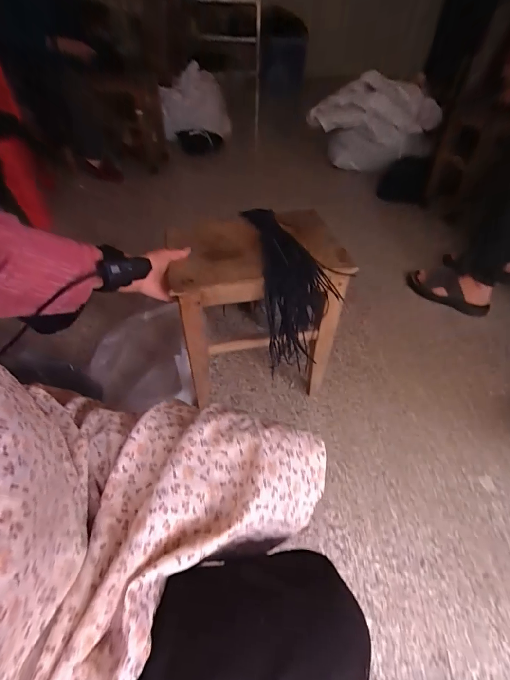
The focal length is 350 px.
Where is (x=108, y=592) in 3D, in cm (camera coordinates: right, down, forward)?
(-10.5, 18.0, 24.7)

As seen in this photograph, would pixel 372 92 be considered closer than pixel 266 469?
No

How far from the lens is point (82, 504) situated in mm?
298

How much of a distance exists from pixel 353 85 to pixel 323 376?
1143mm

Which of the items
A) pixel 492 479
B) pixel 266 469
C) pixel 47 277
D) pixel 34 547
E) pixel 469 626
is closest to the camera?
pixel 34 547

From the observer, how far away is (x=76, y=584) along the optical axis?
9.92 inches

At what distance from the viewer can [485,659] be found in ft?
1.831

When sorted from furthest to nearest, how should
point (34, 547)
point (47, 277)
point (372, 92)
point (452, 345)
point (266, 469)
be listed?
1. point (372, 92)
2. point (452, 345)
3. point (47, 277)
4. point (266, 469)
5. point (34, 547)

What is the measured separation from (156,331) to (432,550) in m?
0.858

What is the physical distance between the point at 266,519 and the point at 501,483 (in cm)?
70.0

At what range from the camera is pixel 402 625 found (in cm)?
58.5

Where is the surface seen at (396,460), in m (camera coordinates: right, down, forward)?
(0.319, 0.271, 0.782)

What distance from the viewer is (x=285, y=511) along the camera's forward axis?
0.320 meters

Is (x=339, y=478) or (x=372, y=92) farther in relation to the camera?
(x=372, y=92)

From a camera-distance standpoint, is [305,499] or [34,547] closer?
[34,547]

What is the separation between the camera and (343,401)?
0.879m

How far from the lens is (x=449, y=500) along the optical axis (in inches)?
28.63

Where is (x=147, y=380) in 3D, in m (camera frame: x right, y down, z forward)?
(-0.279, 0.104, 0.898)

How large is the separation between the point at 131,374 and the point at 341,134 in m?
1.302

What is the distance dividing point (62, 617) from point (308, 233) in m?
0.689

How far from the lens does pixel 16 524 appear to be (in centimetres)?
19.9

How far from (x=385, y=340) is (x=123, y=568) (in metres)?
0.906

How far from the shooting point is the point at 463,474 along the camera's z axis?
0.764 metres
